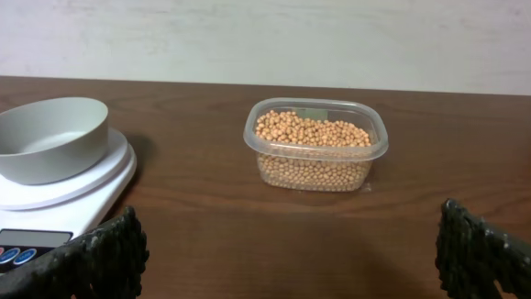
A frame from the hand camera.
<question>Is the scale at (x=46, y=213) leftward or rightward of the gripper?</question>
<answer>The scale at (x=46, y=213)? left.</answer>
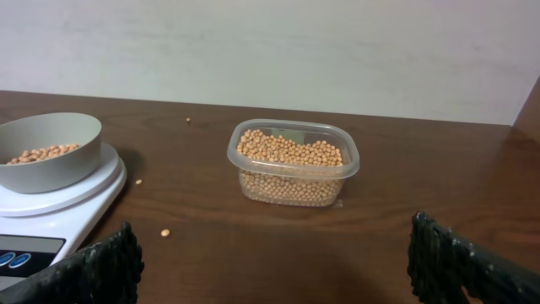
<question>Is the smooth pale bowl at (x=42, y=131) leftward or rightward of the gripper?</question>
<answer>The smooth pale bowl at (x=42, y=131)? left.</answer>
